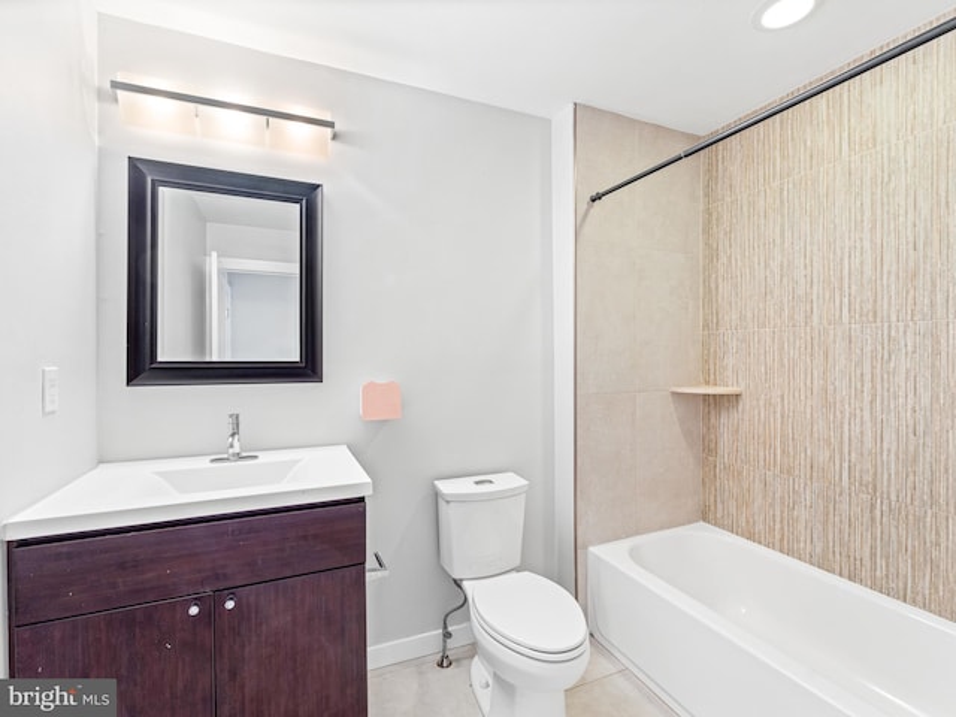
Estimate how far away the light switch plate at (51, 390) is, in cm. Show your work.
Endpoints: (50, 366), (50, 414)
Physical size ~ 12.8 cm
Size in the image = 414 - 366 = 48 px
Focal length ~ 480 px
Depth = focal length * physical size / size in the image = 480 * 12.8 / 48 = 128.0 cm
